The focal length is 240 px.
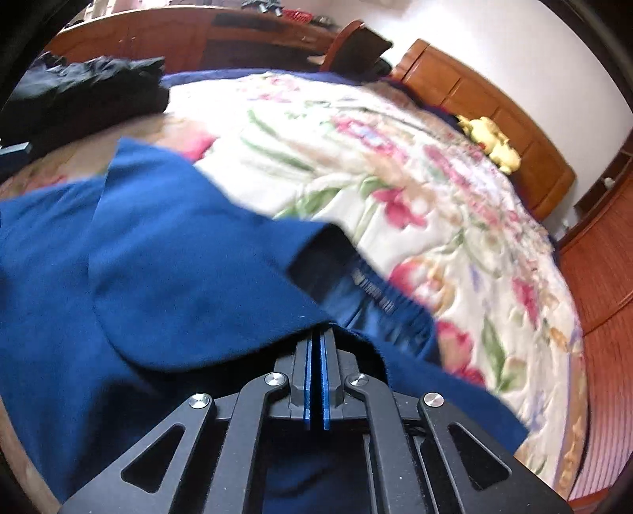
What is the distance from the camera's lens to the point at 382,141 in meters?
0.560

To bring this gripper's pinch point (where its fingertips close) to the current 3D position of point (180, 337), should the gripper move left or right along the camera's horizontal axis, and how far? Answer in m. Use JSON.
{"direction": "left", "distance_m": 0.071}

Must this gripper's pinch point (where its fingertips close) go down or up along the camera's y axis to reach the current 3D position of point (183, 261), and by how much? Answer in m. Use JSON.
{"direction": "up", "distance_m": 0.041}

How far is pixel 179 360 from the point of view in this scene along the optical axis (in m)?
0.103

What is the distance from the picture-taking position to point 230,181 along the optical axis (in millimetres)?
286

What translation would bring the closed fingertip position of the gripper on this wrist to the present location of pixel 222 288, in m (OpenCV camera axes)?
(-0.053, -0.025, 0.001)

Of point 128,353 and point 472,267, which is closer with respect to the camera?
point 128,353

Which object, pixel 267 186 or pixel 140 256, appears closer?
pixel 140 256

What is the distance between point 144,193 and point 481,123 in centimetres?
153.0

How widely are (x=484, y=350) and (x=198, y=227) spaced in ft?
1.268

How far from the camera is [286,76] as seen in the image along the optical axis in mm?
648

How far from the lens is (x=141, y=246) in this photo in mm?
136

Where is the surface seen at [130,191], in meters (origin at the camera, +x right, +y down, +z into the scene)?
(-0.160, -0.066, 0.162)

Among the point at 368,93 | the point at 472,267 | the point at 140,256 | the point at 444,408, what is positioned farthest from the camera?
the point at 368,93

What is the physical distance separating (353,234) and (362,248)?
0.075ft

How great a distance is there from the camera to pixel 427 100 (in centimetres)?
117.3

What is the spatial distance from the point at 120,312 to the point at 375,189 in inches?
15.54

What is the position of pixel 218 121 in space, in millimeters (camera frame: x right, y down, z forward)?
(-172, -261, 360)

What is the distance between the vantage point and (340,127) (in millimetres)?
507

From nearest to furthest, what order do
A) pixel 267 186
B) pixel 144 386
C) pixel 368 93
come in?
pixel 144 386 < pixel 267 186 < pixel 368 93

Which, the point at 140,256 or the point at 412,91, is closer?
the point at 140,256

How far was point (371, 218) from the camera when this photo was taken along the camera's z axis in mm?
347

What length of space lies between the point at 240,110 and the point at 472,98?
1.480 meters

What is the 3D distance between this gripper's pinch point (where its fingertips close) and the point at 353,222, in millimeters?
225

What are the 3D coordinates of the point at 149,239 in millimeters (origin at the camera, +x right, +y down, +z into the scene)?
(-113, -20, 141)

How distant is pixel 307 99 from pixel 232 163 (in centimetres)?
41.1

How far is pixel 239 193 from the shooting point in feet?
0.919
